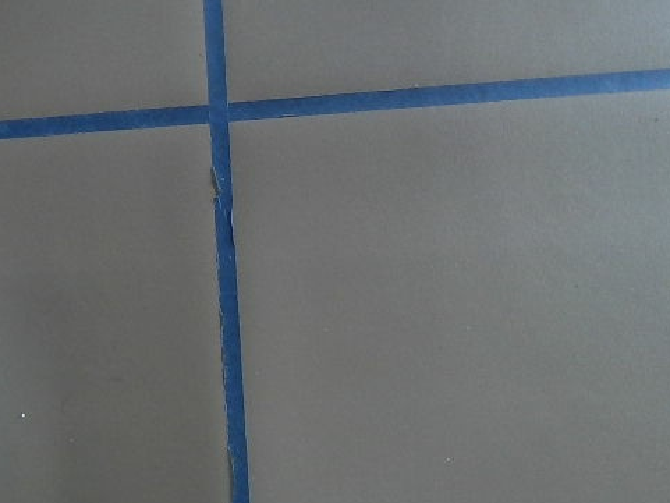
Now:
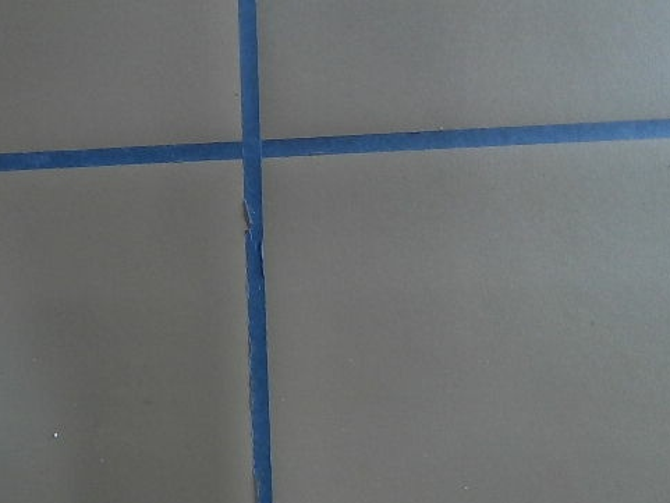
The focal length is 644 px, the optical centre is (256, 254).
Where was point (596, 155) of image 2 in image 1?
[579, 110]
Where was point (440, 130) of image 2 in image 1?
[415, 87]
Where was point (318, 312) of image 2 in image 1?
[291, 282]
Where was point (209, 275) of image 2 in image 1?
[177, 245]
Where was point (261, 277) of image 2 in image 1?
[231, 247]
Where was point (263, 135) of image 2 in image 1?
[230, 98]
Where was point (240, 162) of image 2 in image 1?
[206, 127]
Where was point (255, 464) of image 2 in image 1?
[230, 440]
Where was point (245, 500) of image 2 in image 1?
[220, 478]
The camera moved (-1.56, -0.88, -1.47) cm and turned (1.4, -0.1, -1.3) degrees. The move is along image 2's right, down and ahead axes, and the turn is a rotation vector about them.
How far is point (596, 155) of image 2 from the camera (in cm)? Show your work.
Same point in image 1: (579, 110)
Lens distortion: small
Corrected for the turn = (579, 110) rotated by (-1.4, 0.1, 1.3) degrees = (582, 134)
Disparity in y = 134 - 155 = -21 px
Pixels from centre = 134 - 254 = -120 px
Depth = (focal length * move down - pixels from centre * move ahead) / disparity = (644 * (-0.88) - (-120) * (-1.47)) / (-21) = (-566.72 - 176.4) / (-21) = -743.12 / (-21) = 35.4 cm
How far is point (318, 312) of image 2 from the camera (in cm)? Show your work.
Same point in image 1: (291, 282)
Lens distortion: small
Corrected for the turn = (291, 282) rotated by (-1.4, 0.1, 1.3) degrees = (291, 299)
Disparity in x = 291 - 318 = -27 px
Pixels from centre = 291 - 256 = 35 px
Depth = (focal length * move right - pixels from centre * move ahead) / disparity = (644 * (-1.56) - 35 * (-1.47)) / (-27) = (-1004.64 - (-51.45)) / (-27) = -953.19 / (-27) = 35.3 cm
